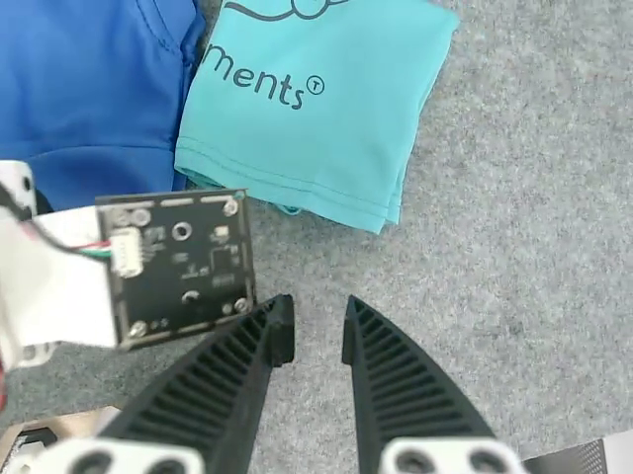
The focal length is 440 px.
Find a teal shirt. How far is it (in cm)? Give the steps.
Pixel: (311, 89)
Opposite edges: (202, 61), (417, 123)
Size in the image = √((417 - 202)² + (123 - 61)²) = 224 px
Physical size ≈ 13.2 cm
Depth = focal length × physical size / size in the image = 440 × 13.2 / 224 = 25.9 cm
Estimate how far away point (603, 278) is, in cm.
36.4
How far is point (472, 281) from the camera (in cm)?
32.5
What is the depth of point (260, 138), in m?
0.254
